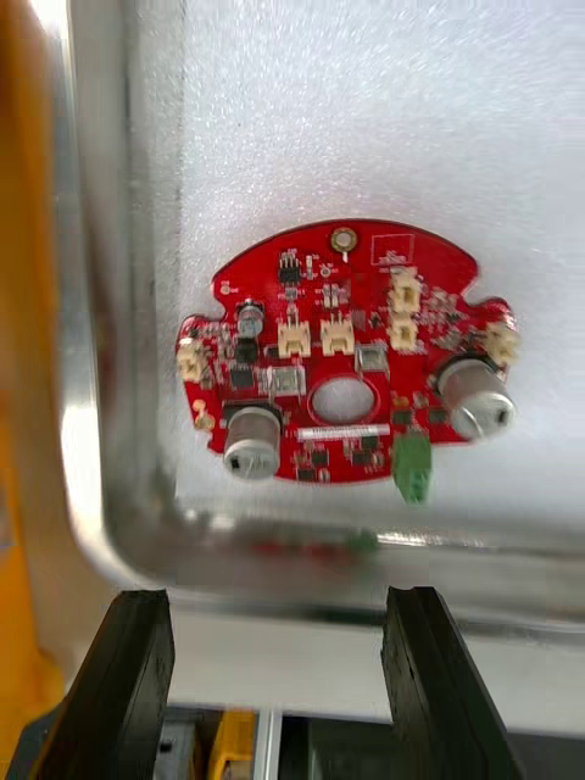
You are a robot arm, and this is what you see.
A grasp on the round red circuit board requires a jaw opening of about 8.9 cm.
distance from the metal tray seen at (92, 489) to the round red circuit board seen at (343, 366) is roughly 7.9 cm
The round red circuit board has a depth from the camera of 13.1 cm.
